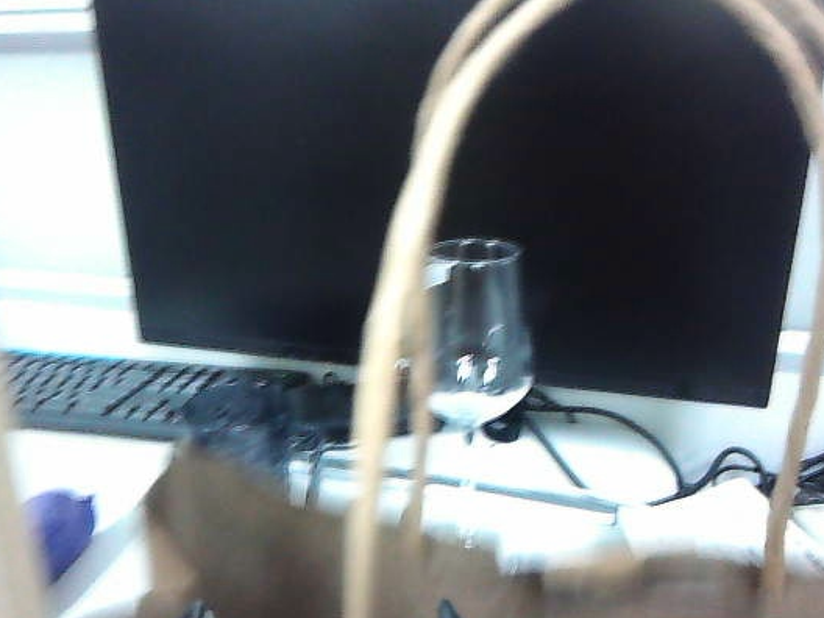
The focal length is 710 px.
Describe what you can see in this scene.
A large dark screen stands on a white desk, with a stemmed glass in front of it and a keyboard to the left. Black cables lie on the desk to the right, and a purple object sits at the lower left. Blurry tan loops and brown material, which look like part of a bag, fill much of the foreground.

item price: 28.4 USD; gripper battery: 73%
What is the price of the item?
The item costs 28.4 USD.

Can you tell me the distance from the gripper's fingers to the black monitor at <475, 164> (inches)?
17.6

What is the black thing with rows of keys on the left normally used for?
Typing on a computer

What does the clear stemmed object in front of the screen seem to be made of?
Clear glass or clear plastic

